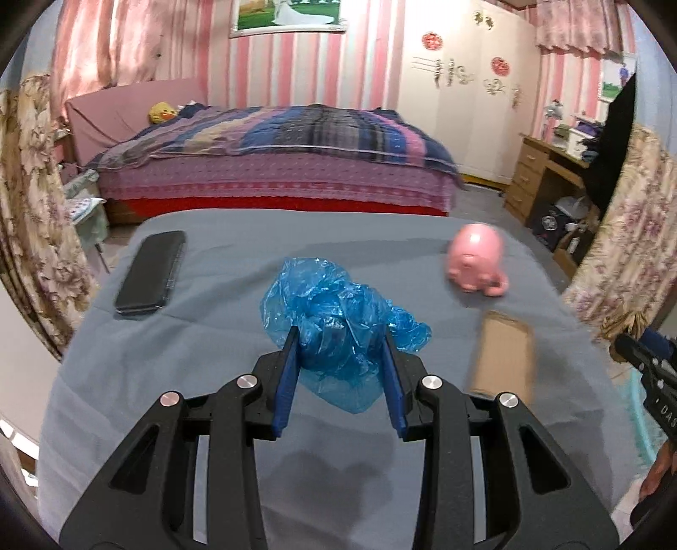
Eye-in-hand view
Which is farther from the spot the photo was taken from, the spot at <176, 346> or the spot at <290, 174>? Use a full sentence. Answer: Between the spot at <176, 346> and the spot at <290, 174>, the object deeper in the scene is the spot at <290, 174>.
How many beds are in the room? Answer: There is one bed.
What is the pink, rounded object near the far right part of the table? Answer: It looks like a pink piggy bank.
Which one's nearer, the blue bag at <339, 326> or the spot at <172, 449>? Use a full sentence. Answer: Of the blue bag at <339, 326> and the spot at <172, 449>, the lower depth value goes to the spot at <172, 449>.
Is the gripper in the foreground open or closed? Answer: The gripper is open, with a gap between its two fingers.
